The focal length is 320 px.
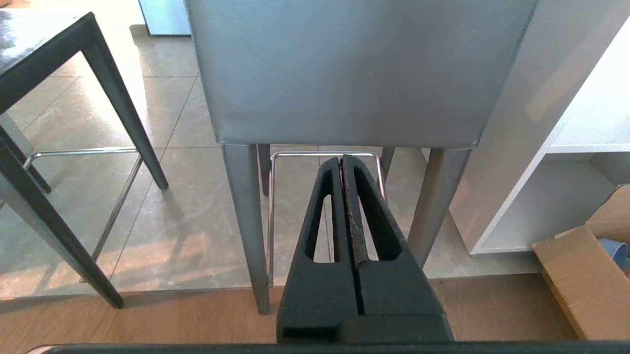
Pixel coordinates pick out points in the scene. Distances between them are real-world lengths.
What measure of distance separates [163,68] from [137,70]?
13.5cm

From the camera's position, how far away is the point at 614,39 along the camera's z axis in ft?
1.503

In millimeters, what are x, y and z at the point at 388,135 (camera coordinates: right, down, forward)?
(96, -59, 447)

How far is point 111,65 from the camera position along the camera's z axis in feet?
2.592

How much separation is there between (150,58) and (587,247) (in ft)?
7.099

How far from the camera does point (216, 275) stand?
0.898m

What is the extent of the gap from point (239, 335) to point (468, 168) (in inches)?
28.89

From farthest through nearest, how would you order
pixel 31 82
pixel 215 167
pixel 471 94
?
pixel 215 167, pixel 31 82, pixel 471 94

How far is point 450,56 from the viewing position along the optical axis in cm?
36.7

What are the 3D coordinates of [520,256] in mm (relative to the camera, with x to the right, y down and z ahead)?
(613, 242, 965)

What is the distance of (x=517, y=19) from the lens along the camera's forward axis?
0.341 meters

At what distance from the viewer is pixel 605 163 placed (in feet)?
3.453

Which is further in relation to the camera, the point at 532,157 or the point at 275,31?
the point at 532,157

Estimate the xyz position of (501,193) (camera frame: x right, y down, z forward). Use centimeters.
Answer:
(40.8, 3.7, 71.2)

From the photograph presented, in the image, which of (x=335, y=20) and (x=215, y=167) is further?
(x=215, y=167)

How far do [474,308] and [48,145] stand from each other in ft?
5.437

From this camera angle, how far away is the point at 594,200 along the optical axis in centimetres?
95.1

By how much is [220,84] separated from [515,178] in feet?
2.015

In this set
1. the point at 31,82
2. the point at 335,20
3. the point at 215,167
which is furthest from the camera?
the point at 215,167

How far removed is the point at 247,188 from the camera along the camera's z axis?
1.724ft

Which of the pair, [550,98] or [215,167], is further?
[215,167]

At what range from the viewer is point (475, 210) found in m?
0.821

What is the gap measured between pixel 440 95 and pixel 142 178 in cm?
111.1
